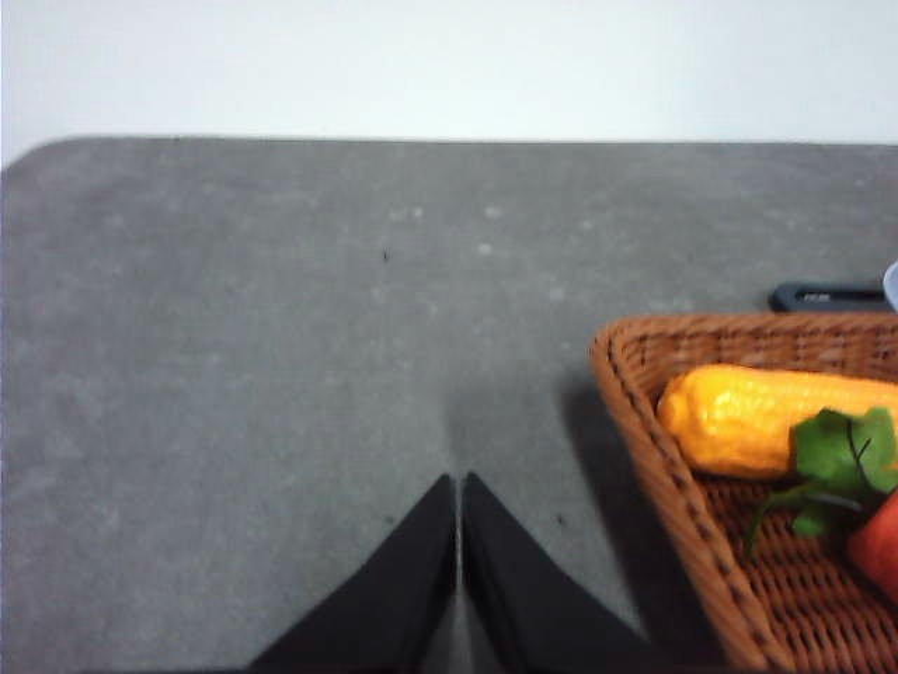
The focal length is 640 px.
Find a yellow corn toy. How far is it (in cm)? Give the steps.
Pixel: (731, 414)
Endpoints: (771, 477), (781, 371)
Size in the image = √((781 - 771)² + (477 - 371)²) = 106 px
True size ≈ 4.5 cm
Depth = focal length × true size / size in the image = 640 × 4.5 / 106 = 27.2 cm
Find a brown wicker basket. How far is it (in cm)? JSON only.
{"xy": [787, 610], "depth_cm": 23.6}
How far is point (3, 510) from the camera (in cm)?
27.3
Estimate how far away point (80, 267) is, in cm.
44.5
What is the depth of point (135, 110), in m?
0.669
